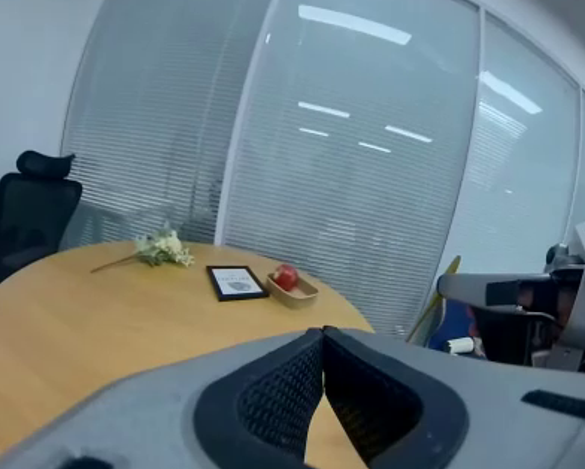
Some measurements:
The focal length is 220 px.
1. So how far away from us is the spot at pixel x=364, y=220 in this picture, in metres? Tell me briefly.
Looks like 0.960 metres.
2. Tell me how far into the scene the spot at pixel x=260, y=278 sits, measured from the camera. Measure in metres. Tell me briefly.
Maybe 0.759 metres.
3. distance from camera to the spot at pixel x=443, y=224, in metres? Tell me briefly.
Somewhere near 0.951 metres.
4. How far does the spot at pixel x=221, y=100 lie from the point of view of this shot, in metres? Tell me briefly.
0.867 metres.
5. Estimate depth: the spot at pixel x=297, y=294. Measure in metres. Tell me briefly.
Approximately 0.694 metres.
